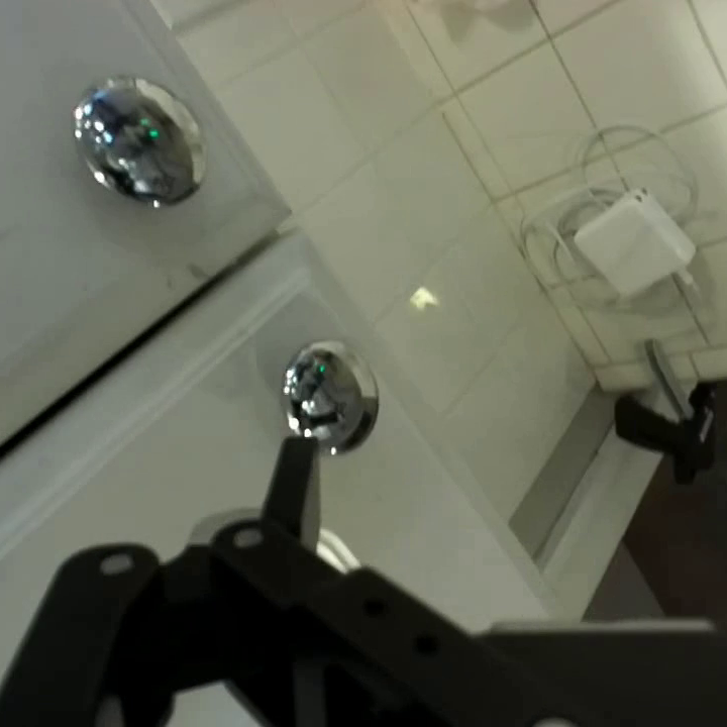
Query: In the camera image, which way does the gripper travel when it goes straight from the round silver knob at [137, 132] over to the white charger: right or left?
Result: right
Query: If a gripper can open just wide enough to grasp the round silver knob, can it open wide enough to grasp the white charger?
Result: no
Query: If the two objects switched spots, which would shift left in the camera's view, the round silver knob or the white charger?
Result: the white charger
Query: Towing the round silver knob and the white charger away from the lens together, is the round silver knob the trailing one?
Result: yes
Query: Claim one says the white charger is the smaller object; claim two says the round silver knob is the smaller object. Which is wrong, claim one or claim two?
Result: claim one
